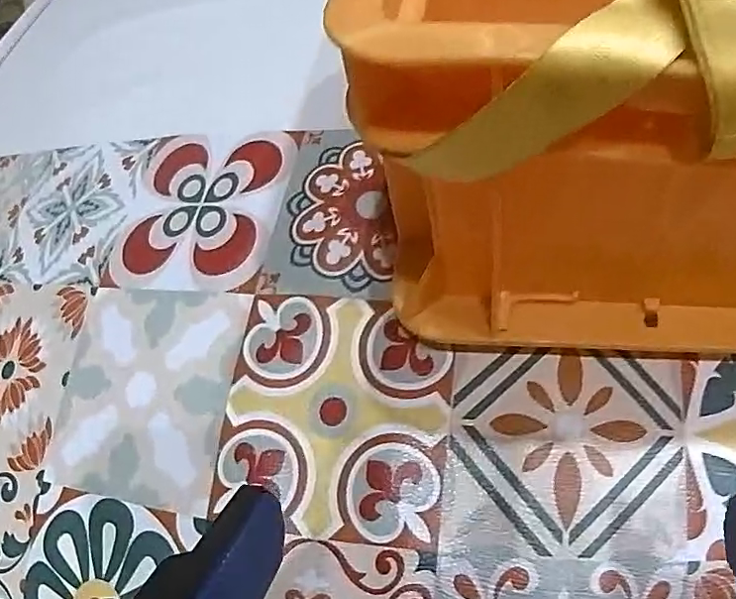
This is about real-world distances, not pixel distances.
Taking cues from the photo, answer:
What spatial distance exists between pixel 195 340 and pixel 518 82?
0.194 metres

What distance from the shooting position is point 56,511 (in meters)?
0.237

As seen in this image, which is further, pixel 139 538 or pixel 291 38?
pixel 291 38

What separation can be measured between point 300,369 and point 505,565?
112mm

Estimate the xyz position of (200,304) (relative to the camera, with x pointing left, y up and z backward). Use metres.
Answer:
(0.077, -0.002, -0.273)

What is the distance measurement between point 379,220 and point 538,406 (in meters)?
0.112

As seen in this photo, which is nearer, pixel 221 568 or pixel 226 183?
pixel 221 568

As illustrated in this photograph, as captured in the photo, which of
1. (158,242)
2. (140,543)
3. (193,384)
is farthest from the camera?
(158,242)

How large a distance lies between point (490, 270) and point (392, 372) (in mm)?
62

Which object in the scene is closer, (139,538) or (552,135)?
(552,135)

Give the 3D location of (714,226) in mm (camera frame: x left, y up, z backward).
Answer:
(-102, 23, -159)

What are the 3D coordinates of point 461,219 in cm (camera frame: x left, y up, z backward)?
(-2.7, 2.4, -18.0)

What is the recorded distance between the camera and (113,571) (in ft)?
0.721

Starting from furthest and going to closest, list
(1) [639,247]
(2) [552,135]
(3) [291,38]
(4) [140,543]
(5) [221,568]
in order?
1. (3) [291,38]
2. (4) [140,543]
3. (1) [639,247]
4. (2) [552,135]
5. (5) [221,568]

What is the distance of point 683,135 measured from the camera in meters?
0.124

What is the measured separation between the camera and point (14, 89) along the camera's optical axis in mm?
416

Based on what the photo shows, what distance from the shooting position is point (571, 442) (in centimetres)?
21.2

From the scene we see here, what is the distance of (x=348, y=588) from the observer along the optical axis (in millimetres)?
202

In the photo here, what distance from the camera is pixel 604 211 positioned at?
0.163 m

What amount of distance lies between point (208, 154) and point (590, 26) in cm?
25.3

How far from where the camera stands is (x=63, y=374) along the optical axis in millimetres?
270

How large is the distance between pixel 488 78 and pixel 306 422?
158mm

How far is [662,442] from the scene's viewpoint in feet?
0.673
